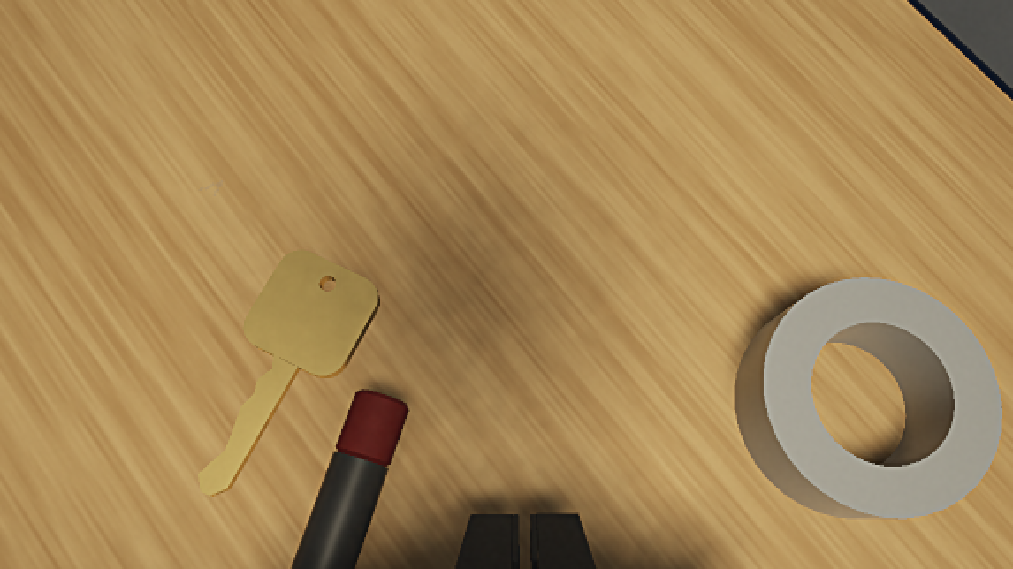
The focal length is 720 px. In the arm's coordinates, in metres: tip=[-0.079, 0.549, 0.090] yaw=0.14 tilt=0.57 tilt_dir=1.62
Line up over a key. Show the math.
Key: pixel (296, 345)
Spot straight below the gripper: (521, 546)
Error right in the image: about -0.053 m
Error up in the image: about 0.046 m
Image right, in the arm's axes = (cos(yaw), sin(yaw)) = (cos(0.14), sin(0.14)) = (0.990, 0.140)
Image up, in the arm's axes = (-sin(yaw), cos(yaw)) = (-0.140, 0.990)
Move = error right * image right + error up * image up = -0.053 * (0.990, 0.140) + 0.046 * (-0.140, 0.990) = (-0.059, 0.038) m
Target = tip + move = (-0.079, 0.549) + (-0.059, 0.038) = (-0.138, 0.587) m
Distance to move = sqrt((-0.059)^2 + 0.038^2) = 0.070 m
Lined up before the move (within 0.02 m)? 0.070 >= 0.02, so no
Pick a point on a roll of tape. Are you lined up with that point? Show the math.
Roll of tape: pixel (927, 384)
Spot straight below the gripper: (521, 546)
Error right in the image: about 0.094 m
Error up in the image: about 0.034 m
Image right, in the arm's axes = (cos(yaw), sin(yaw)) = (cos(0.14), sin(0.14)) = (0.990, 0.140)
Image up, in the arm's axes = (-sin(yaw), cos(yaw)) = (-0.140, 0.990)
Move = error right * image right + error up * image up = 0.094 * (0.990, 0.140) + 0.034 * (-0.140, 0.990) = (0.088, 0.047) m
Target = tip + move = (-0.079, 0.549) + (0.088, 0.047) = (0.009, 0.596) m
Distance to move = sqrt(0.088^2 + 0.047^2) = 0.100 m
Lined up (within 0.02 m)? 0.100 >= 0.02, so no
